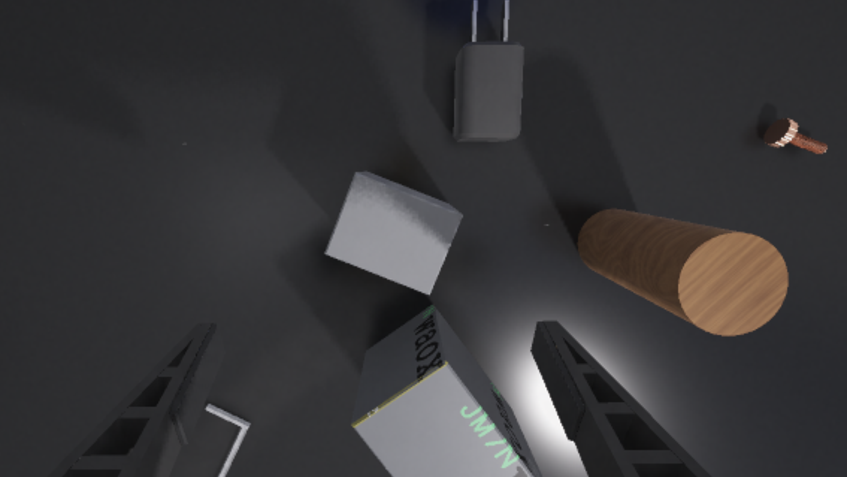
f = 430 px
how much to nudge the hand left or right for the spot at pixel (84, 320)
Left by 5.8in
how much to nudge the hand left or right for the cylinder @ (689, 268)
Right by 3.6in
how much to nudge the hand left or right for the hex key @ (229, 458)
Left by 3.0in
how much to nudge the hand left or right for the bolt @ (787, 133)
Right by 6.8in
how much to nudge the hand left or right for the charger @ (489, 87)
Right by 1.7in
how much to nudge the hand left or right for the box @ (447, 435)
Right by 0.9in
